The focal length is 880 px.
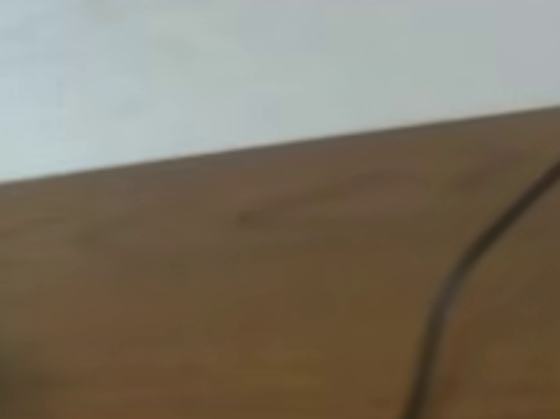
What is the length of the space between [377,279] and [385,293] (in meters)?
0.015

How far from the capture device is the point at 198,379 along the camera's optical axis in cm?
39.9

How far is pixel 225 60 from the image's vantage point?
1.979 ft

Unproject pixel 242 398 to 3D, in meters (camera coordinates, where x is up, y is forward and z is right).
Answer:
(-0.084, 0.381, -0.017)

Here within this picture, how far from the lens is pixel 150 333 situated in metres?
0.441

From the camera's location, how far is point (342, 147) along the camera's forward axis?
1.946 ft

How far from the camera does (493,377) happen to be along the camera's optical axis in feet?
1.184

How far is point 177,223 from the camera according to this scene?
1.793 ft

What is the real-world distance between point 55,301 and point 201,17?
0.710 feet

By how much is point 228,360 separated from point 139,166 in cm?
26.4

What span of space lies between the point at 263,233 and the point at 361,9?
0.167 meters

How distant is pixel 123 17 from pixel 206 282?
21.5cm

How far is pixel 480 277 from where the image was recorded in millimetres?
425

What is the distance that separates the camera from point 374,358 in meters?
0.388

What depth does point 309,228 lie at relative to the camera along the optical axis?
504mm

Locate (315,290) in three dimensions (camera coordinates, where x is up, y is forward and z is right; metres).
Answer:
(-0.042, 0.445, 0.017)

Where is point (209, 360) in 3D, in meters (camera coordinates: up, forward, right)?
(-0.072, 0.411, -0.034)
